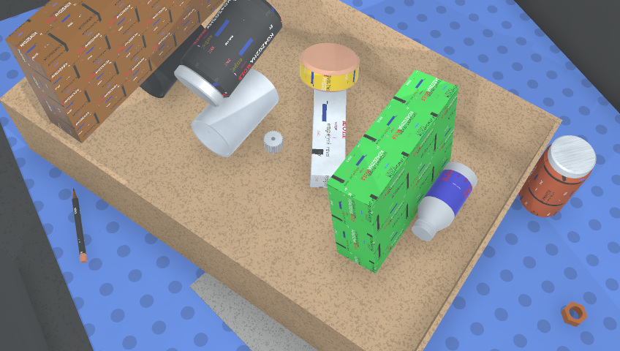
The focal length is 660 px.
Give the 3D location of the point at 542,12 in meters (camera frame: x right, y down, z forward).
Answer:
(0.380, -0.267, 1.080)

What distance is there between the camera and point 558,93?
3.368 feet

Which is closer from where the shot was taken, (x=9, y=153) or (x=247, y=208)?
(x=247, y=208)

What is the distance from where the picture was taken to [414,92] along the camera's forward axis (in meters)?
0.808

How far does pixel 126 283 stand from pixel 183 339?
0.107 metres

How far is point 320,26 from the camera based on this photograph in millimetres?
1001

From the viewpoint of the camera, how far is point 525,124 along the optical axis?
89.3cm

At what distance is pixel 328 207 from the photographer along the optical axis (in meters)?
0.910

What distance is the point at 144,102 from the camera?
983 mm

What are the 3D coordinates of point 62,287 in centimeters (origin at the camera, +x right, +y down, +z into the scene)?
(-62.2, 28.0, 165.9)

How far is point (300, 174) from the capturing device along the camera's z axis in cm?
93.4

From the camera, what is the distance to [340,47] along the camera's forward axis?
964mm

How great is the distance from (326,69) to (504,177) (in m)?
0.297

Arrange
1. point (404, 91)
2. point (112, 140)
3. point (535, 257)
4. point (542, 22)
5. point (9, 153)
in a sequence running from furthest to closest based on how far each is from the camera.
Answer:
point (9, 153) → point (542, 22) → point (112, 140) → point (535, 257) → point (404, 91)

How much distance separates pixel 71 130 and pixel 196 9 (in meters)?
0.242

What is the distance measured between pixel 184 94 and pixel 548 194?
537 millimetres

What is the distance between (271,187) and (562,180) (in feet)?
1.253

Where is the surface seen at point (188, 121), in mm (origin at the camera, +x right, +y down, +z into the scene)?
(-178, -80, 970)

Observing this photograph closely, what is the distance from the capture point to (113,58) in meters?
0.816

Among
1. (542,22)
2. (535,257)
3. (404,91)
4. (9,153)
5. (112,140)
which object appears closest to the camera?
(404,91)

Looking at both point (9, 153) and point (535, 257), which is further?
point (9, 153)

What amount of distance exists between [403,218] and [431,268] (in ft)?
0.267

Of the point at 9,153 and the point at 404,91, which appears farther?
the point at 9,153
